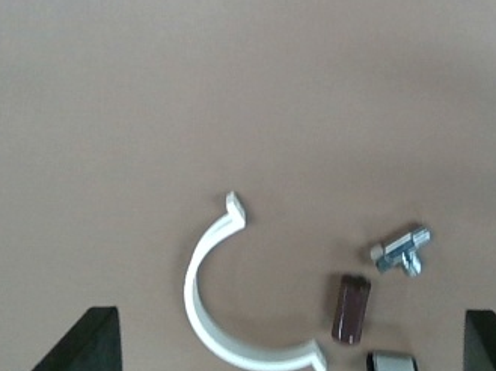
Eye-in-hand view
Operator: Give the straight-line distance between the white curved clip and the tool tip. [inches]
Robot: 17.4
